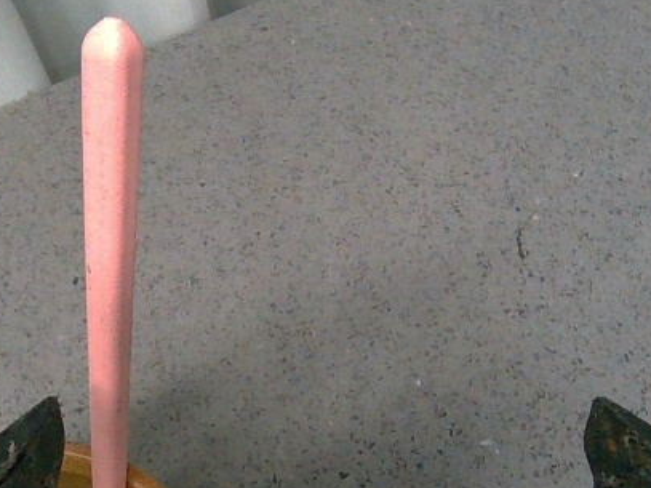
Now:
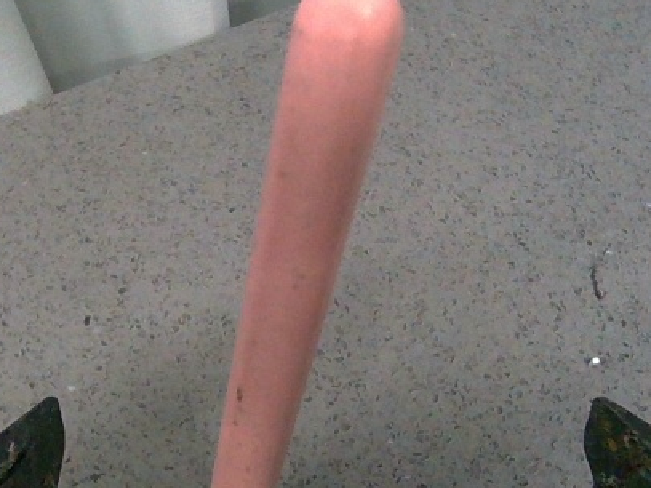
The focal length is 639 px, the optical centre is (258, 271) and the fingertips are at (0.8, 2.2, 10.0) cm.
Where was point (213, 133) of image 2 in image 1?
[189, 117]
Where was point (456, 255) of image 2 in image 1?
[398, 221]
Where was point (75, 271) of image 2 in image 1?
[67, 239]
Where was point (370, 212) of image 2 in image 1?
[324, 184]
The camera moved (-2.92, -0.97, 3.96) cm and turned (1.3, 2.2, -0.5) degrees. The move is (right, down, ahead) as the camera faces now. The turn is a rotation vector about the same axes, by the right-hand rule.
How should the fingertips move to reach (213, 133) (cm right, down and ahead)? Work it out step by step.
Match in image 1: (189, 117)
Lens distortion: small
With the camera's turn undone = (189, 117) rotated by (-1.3, -2.2, 0.5) degrees = (166, 131)
Disparity in x = 166 - 213 = -47 px
Pixels from centre = 166 - 258 = -92 px
Depth = (focal length · move right - pixels from centre · move ahead) / disparity = (639 · (-2.92) - (-92) · 3.96) / (-47) = (-1865.88 - (-364.32)) / (-47) = -1501.56 / (-47) = 31.9 cm
Right of the camera = (x - centre x) · depth / focal length = (213 - 258) · 31.9 / 639 = -2.2 cm
Down from the camera = (y - centre y) · depth / focal length = (133 - 271) · 31.9 / 639 = -6.9 cm
Offset = (right, down, depth) - fingertips = (-2.2, -6.9, 31.9) - (0.8, 2.2, 10.0) = (-3.0, -9.1, 21.9) cm
Would the fingertips close on that exact spot? no
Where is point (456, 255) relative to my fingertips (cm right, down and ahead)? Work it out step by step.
Match in image 1: (398, 221)
Lens distortion: small
With the camera's turn undone = (398, 221) rotated by (-1.3, -2.2, 0.5) degrees = (373, 237)
Disparity in x = 373 - 456 = -83 px
Pixels from centre = 373 - 258 = 115 px
Depth = (focal length · move right - pixels from centre · move ahead) / disparity = (639 · (-2.92) - 115 · 3.96) / (-83) = (-1865.88 - 455.4) / (-83) = -2321.28 / (-83) = 28.0 cm
Right of the camera = (x - centre x) · depth / focal length = (456 - 258) · 28.0 / 639 = 8.7 cm
Down from the camera = (y - centre y) · depth / focal length = (255 - 271) · 28.0 / 639 = -0.7 cm
Offset = (right, down, depth) - fingertips = (8.7, -0.7, 28.0) - (0.8, 2.2, 10.0) = (7.9, -2.9, 18.0) cm
Would the fingertips close on that exact spot? no
